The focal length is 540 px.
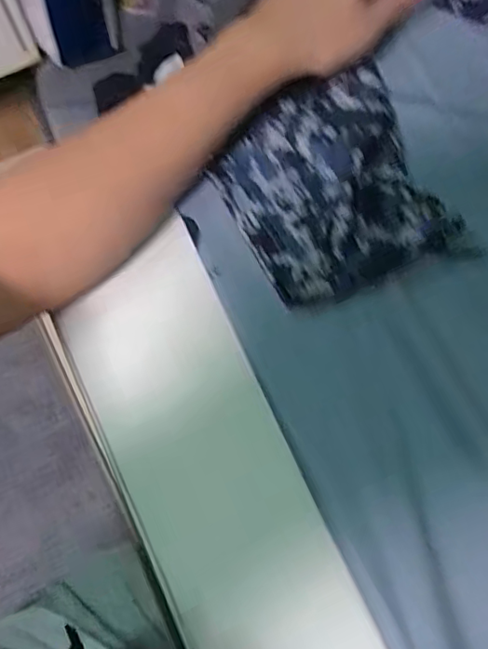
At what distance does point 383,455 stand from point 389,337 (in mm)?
77

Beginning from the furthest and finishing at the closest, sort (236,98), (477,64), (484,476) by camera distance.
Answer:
(477,64) → (236,98) → (484,476)

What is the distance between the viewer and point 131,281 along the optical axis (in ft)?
1.195

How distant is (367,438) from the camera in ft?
1.165

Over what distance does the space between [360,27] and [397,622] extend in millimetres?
393

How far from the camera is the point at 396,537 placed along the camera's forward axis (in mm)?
331

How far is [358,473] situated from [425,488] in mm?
42

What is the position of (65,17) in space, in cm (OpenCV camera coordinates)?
(-33.8, -58.4, 102.4)

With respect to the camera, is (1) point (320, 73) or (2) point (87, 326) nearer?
(2) point (87, 326)

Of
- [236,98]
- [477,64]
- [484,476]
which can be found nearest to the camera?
[484,476]

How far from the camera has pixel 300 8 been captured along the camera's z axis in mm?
376

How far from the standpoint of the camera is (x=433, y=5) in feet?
1.475

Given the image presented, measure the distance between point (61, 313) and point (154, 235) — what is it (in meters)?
0.083

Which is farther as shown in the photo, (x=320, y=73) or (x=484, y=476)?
(x=320, y=73)

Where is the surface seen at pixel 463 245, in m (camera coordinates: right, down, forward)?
(0.145, -0.052, 0.360)

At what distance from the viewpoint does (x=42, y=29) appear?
1.035 m

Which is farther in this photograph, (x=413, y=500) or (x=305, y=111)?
(x=305, y=111)

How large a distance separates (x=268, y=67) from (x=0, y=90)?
3.335 feet

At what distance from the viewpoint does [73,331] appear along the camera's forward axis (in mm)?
352

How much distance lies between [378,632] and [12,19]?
113.5cm

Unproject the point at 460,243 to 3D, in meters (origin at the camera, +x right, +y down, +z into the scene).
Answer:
(0.143, -0.054, 0.360)

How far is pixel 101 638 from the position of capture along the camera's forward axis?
1.426 ft

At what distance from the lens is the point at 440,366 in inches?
14.19
